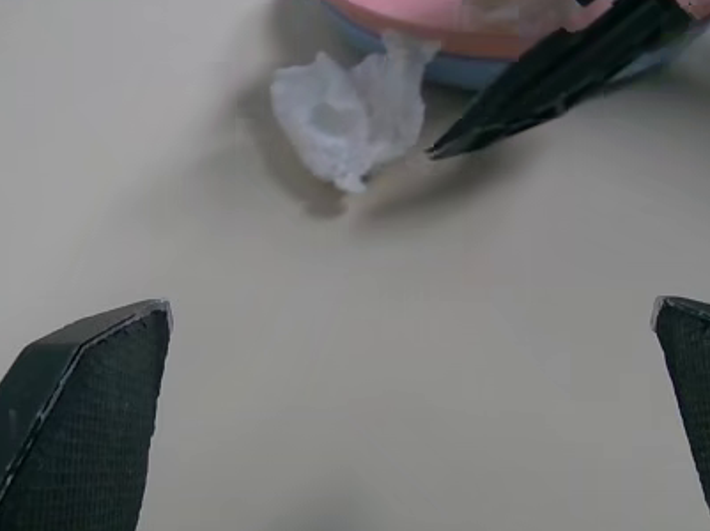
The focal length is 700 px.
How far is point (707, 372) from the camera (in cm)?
8.7
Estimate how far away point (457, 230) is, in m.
0.232
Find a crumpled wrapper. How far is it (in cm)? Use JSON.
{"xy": [353, 115], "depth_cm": 25.6}
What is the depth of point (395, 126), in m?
0.260
